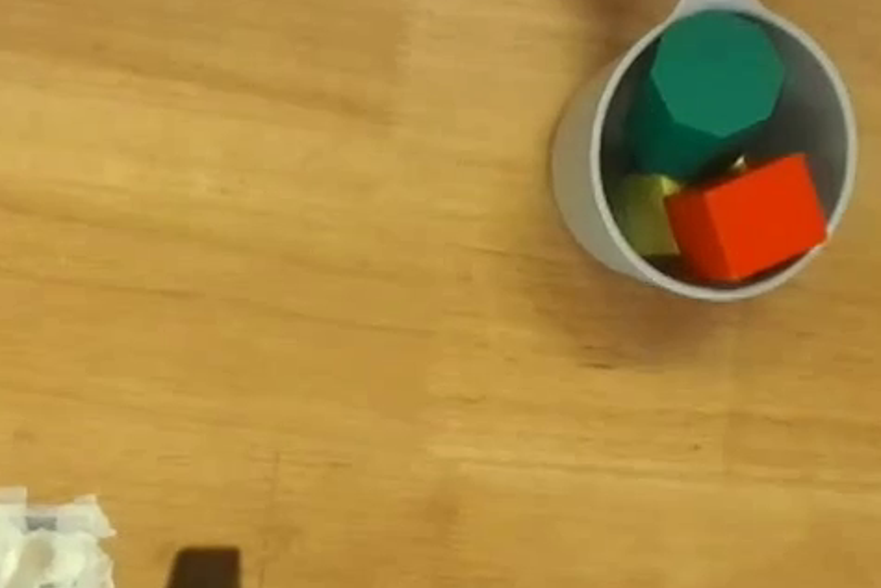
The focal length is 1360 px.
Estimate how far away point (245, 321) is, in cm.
44.9
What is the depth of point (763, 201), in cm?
40.4
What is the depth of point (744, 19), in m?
0.405
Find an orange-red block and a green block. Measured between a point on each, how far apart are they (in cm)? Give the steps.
Orange-red block: at (750, 221), depth ≈ 40.4 cm
Green block: at (716, 73), depth ≈ 39.5 cm
Gap across the image ≈ 4.3 cm
Depth gap = 40.4 - 39.5 = 0.9 cm
Total distance = √(gap across the image² + depth gap²) = √(4.3² + 0.9²) = 4.4 cm
